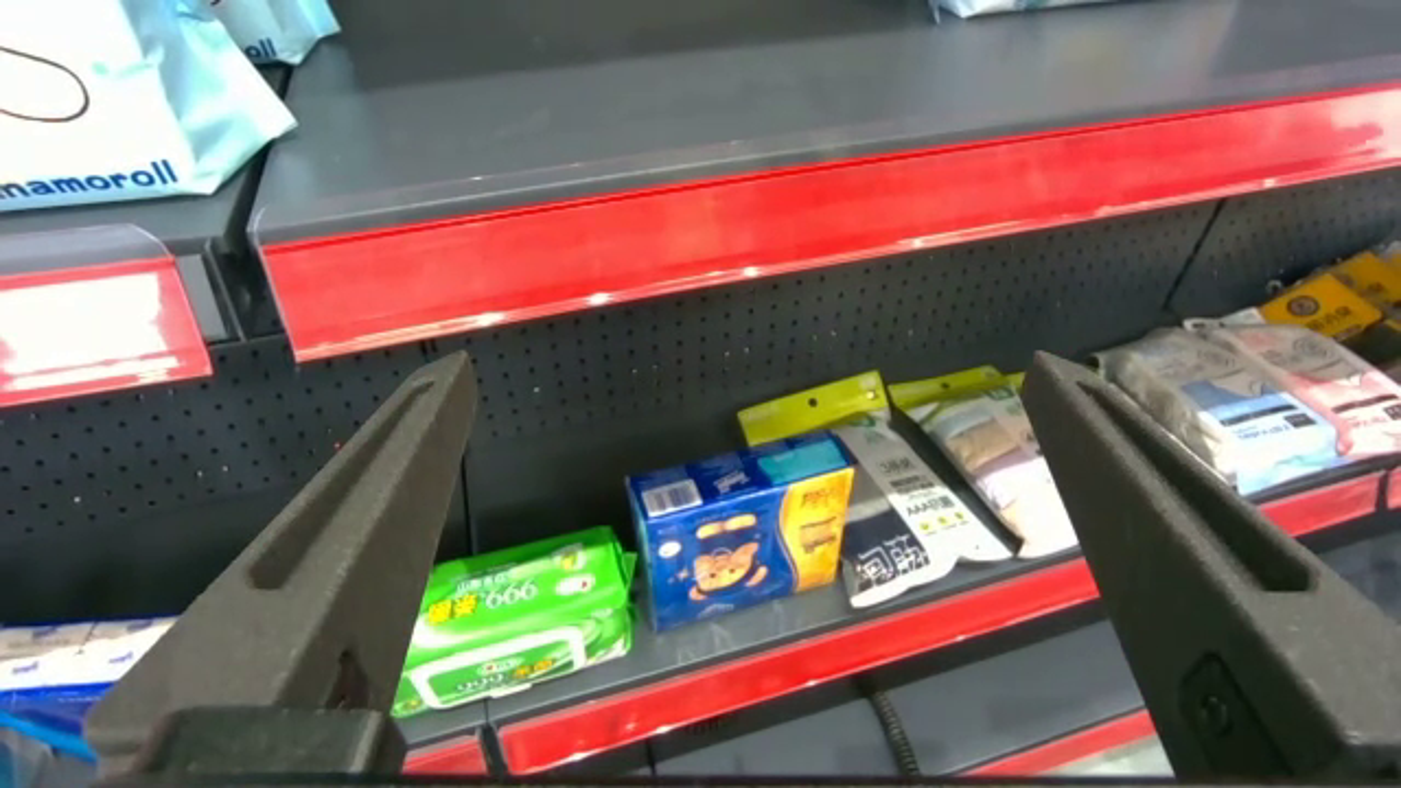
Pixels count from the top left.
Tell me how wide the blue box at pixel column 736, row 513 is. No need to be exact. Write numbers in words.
Sixteen centimetres.
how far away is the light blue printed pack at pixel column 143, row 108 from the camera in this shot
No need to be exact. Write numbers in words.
Twenty-four centimetres.
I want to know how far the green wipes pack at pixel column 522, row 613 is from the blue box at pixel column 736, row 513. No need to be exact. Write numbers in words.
Sixteen centimetres.
